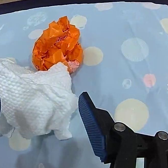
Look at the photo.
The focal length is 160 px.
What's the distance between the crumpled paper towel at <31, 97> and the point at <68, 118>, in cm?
roughly 6.3 cm
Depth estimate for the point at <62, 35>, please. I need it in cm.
I'd estimate 21.8 cm.
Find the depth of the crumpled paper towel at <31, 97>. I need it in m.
It's 0.151 m away.
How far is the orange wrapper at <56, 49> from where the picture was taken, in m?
0.213 m.
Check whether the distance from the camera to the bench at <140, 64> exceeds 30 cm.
no
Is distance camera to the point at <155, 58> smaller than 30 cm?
yes
